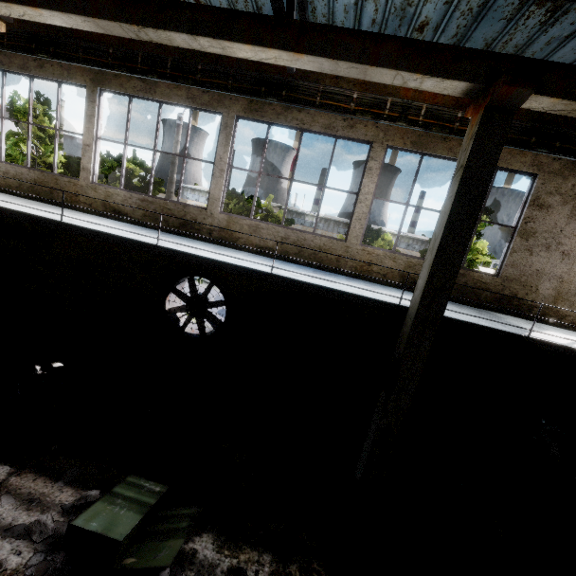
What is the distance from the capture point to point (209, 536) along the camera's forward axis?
4.84 meters

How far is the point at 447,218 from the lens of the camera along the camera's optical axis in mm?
5180

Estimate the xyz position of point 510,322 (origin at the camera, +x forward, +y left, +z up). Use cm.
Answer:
(711, -513, -80)

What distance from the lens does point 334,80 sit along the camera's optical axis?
7.78 metres

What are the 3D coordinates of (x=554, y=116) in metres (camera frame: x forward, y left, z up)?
(7.36, -6.30, 4.07)

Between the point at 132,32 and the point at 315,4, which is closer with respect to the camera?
the point at 132,32

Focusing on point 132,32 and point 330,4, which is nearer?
point 132,32

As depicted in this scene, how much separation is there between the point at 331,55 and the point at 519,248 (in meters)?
6.64

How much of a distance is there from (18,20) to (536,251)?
15462mm

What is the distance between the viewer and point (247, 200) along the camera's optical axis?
85.6ft

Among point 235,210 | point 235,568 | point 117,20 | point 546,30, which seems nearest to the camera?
point 235,568

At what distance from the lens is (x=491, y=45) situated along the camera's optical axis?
21.0 feet

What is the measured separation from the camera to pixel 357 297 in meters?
6.17

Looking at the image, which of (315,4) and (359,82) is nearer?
(315,4)

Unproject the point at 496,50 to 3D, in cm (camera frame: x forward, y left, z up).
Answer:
(651, -437, 498)

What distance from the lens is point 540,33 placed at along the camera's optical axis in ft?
19.2

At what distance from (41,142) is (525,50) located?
3409 cm

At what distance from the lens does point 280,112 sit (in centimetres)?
807

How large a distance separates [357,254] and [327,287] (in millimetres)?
2682

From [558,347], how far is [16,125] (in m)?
39.8

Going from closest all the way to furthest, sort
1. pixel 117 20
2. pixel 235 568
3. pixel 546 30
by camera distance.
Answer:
pixel 235 568
pixel 117 20
pixel 546 30

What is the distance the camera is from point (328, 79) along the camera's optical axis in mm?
7797

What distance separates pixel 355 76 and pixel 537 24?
140 inches
